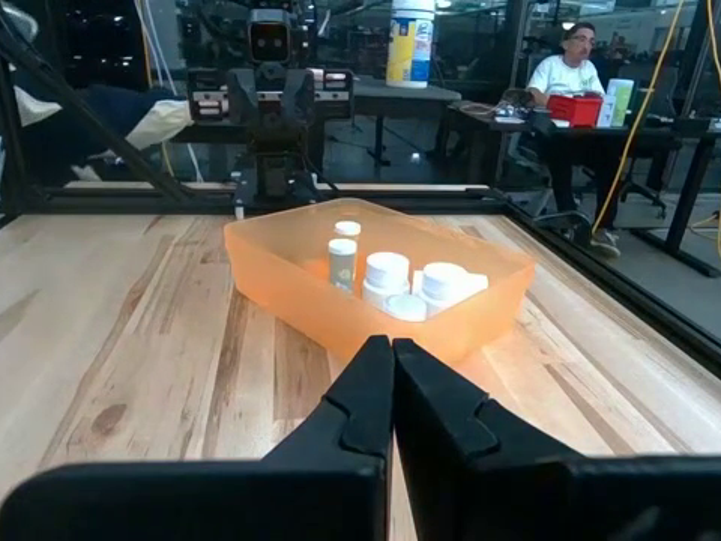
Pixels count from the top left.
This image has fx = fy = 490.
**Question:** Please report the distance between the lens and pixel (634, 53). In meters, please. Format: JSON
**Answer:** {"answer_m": 3.22}

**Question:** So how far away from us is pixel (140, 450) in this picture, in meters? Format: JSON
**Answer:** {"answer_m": 0.31}

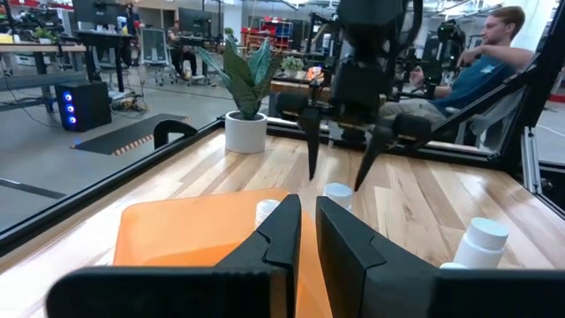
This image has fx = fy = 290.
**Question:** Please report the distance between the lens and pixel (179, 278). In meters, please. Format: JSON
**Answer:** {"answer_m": 0.04}

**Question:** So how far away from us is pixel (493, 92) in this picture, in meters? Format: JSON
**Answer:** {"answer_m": 0.59}

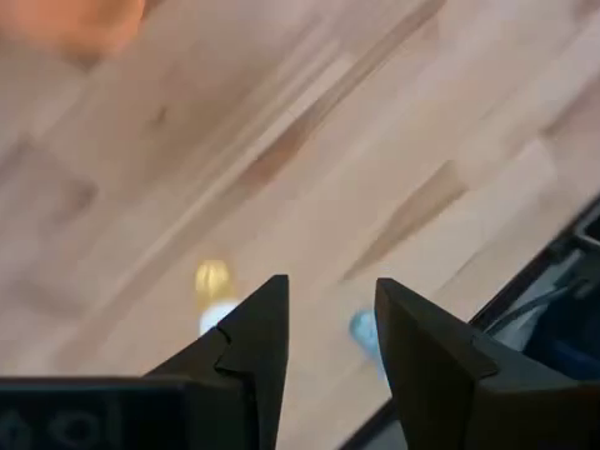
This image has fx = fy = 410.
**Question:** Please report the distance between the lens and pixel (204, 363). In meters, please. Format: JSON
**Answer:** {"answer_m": 0.06}

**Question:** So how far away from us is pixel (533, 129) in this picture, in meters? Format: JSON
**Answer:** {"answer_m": 0.29}

